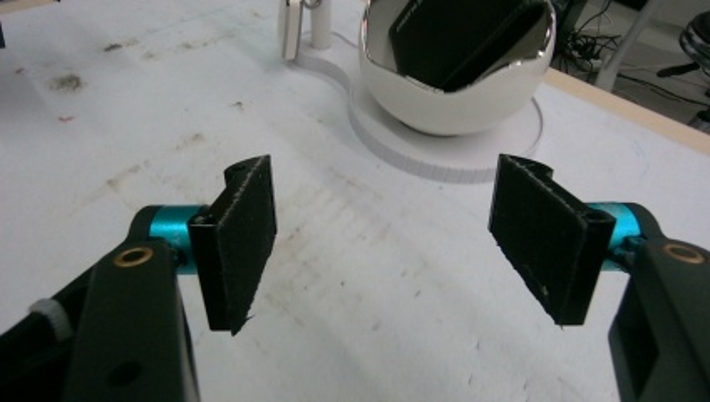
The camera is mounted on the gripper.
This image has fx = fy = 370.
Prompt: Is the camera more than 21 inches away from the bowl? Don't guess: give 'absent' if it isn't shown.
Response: No

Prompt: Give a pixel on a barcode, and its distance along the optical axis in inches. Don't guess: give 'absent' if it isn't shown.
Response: absent

